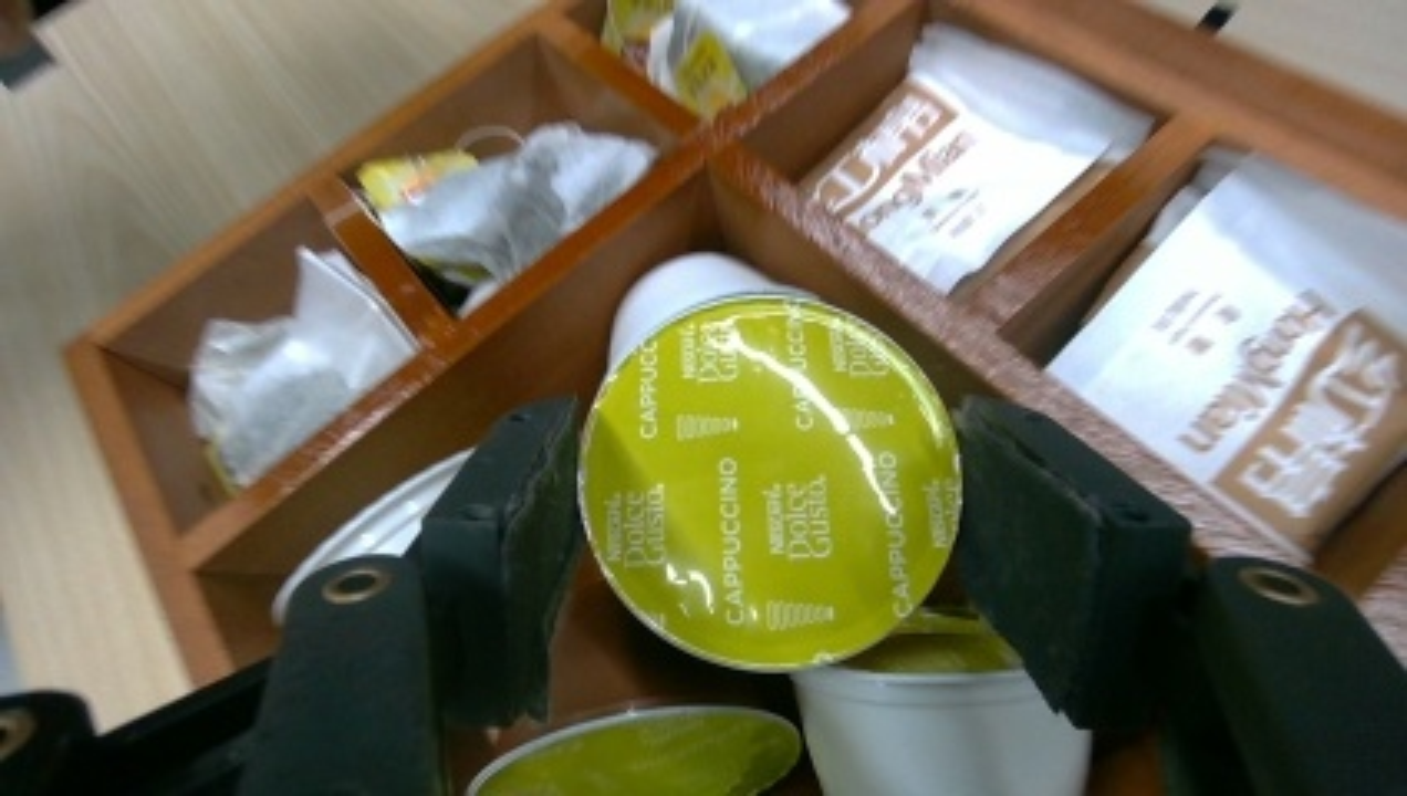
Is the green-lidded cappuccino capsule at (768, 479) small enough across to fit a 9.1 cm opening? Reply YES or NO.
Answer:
YES.
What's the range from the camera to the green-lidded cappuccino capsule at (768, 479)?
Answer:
Around 8.8 cm.
